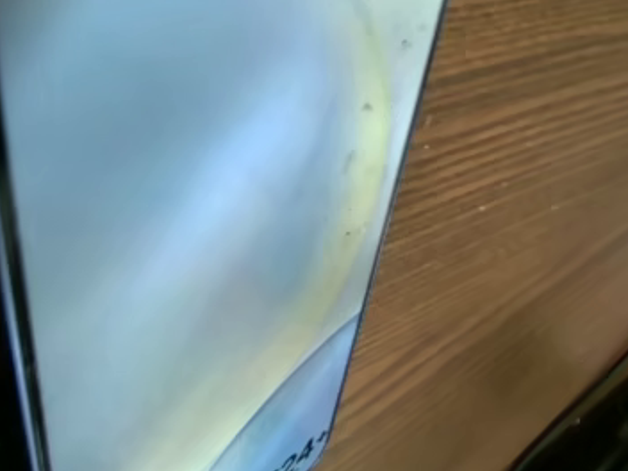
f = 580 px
**Question:** Compared with the jaws, is the phone on the left or the right? Format: JSON
**Answer:** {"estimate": "left"}

**Question:** The phone is how far from the camera, in millimetres? Format: JSON
**Answer:** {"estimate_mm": 66}

